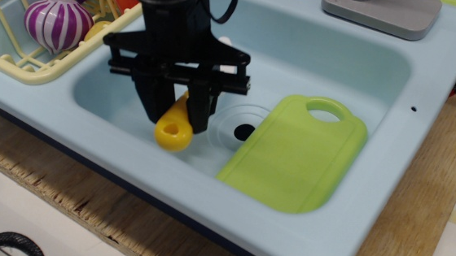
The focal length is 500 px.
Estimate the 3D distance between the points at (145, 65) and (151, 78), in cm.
1.0
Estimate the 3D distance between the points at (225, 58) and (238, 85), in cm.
2.2
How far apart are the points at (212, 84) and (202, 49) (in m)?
0.024
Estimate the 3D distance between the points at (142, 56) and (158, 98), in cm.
3.3
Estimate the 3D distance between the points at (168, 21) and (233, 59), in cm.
4.7
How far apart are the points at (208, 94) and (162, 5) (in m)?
0.071
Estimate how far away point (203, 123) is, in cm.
35.1
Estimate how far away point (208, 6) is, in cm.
34.0
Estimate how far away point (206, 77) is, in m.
0.328
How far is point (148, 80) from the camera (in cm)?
33.6
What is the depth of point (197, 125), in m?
0.355
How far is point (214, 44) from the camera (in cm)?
33.1
